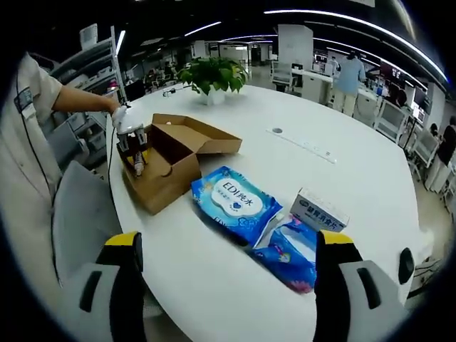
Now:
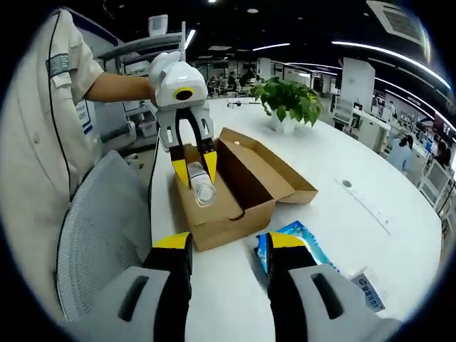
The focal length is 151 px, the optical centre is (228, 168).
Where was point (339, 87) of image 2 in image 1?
[276, 53]
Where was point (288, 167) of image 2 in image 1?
[214, 129]
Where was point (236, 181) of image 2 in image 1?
[171, 152]
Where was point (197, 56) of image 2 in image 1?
[130, 55]
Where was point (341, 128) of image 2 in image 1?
[283, 89]
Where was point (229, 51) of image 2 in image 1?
[161, 42]
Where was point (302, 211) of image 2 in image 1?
[232, 160]
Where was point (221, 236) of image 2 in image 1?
[164, 193]
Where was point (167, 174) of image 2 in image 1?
[119, 167]
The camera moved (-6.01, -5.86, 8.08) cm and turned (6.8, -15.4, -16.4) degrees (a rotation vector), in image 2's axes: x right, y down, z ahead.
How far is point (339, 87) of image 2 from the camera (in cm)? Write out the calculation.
Same point in image 1: (276, 53)
Lens distortion: too large to triangulate
Estimated depth ≈ 378.1 cm
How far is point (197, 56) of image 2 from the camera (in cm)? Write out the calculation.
Same point in image 1: (130, 55)
Lens distortion: too large to triangulate
Estimated depth ≈ 501.9 cm
